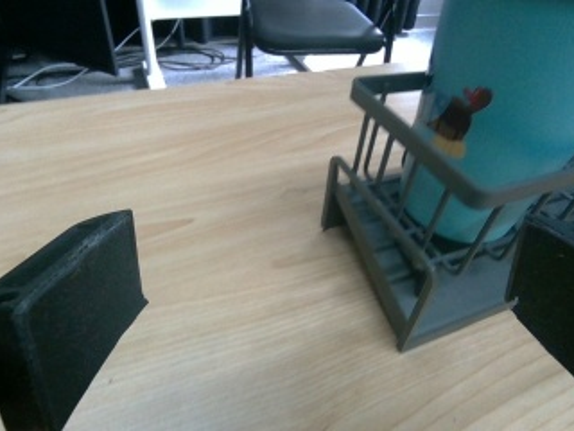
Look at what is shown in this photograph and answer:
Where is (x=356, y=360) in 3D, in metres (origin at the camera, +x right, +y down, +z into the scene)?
(0.034, 0.071, 0.191)

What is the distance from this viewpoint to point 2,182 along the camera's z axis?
0.875 feet

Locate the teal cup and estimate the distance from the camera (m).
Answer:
(535,108), 0.135 m

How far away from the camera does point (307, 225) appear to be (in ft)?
0.846

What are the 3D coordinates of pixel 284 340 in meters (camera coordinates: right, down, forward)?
(-0.001, 0.063, 0.196)

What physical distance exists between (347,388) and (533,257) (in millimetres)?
126

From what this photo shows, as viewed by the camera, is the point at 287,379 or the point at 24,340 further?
the point at 287,379

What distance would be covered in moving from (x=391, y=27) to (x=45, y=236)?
1118 millimetres

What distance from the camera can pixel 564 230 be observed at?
7.5 centimetres

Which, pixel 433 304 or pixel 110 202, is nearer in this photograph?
pixel 433 304

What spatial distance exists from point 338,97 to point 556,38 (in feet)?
0.954

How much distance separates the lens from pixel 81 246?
69mm

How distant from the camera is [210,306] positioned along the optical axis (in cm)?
20.7

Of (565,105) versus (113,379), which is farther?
(113,379)

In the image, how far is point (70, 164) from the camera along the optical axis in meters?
0.287

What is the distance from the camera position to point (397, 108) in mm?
393

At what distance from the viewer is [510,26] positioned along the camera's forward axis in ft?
0.410

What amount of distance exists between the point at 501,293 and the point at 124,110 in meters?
0.327
